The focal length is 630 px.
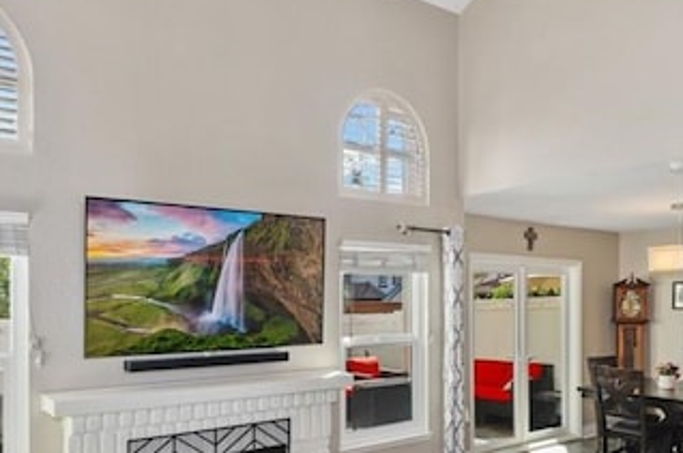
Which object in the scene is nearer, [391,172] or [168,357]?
[168,357]

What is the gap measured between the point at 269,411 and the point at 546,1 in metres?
3.52

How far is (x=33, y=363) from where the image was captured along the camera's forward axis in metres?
3.35

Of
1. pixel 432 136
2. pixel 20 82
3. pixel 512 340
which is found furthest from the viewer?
pixel 512 340

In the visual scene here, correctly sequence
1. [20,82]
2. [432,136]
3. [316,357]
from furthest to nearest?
[432,136] > [316,357] > [20,82]

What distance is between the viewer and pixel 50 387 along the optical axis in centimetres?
339

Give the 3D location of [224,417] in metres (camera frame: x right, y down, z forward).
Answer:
(-0.70, 1.16, 3.73)

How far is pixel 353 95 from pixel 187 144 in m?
1.39

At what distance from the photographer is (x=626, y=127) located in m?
4.08

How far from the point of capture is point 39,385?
3.37 m

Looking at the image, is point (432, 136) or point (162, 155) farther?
point (432, 136)

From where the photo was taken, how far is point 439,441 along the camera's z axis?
16.4ft

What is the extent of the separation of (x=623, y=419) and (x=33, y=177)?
5.05 meters

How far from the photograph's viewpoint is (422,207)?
5.09m

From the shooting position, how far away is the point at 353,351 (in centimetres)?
488

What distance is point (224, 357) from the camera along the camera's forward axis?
3.95 meters

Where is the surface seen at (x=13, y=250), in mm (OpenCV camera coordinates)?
(-1673, 138, 3336)

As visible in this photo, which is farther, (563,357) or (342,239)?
(563,357)

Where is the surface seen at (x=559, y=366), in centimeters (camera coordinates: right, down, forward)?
(249, 160, 685)

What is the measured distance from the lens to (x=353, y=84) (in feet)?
15.7

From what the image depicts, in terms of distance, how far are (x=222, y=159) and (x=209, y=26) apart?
83 cm

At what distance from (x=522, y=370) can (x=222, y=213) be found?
3.94m

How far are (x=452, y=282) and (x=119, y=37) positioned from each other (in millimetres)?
2911
